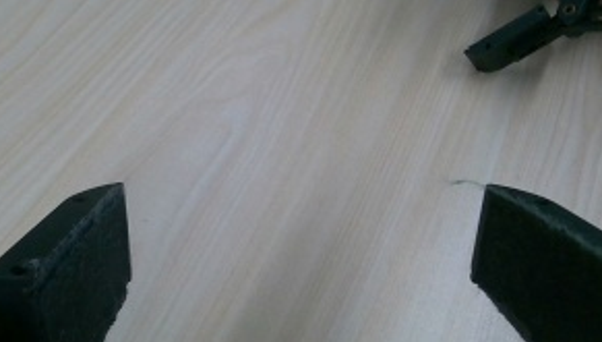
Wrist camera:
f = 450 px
Distance of point <491, 148> from the lens (m)? Reply in plain English. It's roughly 0.237 m from the lens.
Let me know the depth of point <207, 224>. In m, please. Reply in plain English. The depth is 0.199 m.
How far into the scene is point <319, 40>, counting from the camera (m)? Reply in plain English. 0.262 m from the camera.
Kindly provide the distance between point <303, 117> and point <346, 179>. In m, please. Reply in plain English. Close to 0.041 m.
Which has the larger distance to the camera, point <346, 179> or point <321, 330>? Reply in plain English. Point <346, 179> is the more distant one.
From where this photo was taken, how far away is point <423, 38> (m)? Reply in plain English. The camera is 0.271 m from point <423, 38>.
